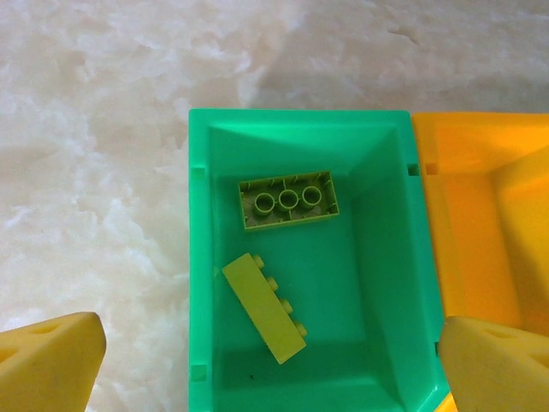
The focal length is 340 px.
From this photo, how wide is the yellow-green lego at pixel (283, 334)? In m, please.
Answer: 0.019
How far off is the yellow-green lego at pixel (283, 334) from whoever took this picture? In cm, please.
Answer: 19.3
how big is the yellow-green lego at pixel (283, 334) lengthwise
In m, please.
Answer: 0.063
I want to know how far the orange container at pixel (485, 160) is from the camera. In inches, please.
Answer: 9.6
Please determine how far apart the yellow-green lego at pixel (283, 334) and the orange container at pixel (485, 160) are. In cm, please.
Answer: 19.0
